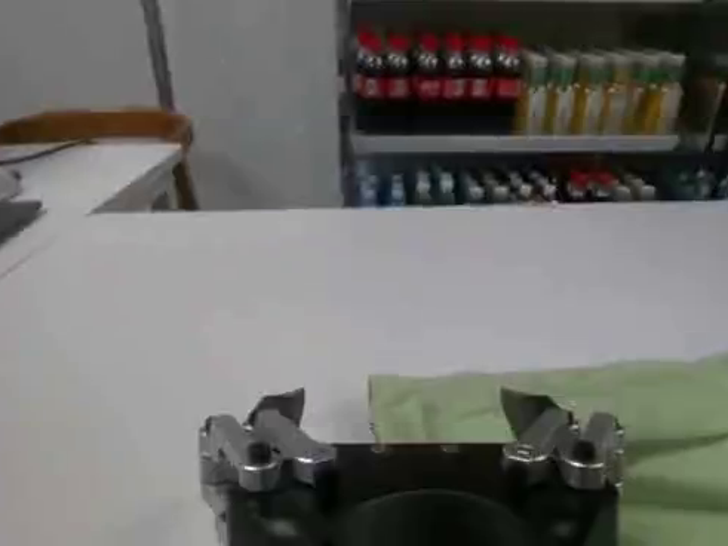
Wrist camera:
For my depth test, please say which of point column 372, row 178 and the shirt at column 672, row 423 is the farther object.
Point column 372, row 178, by depth.
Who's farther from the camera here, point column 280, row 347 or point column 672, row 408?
point column 280, row 347
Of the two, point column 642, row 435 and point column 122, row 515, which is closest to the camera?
Point column 122, row 515, I think.
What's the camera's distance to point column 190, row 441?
Its depth is about 27.4 centimeters.
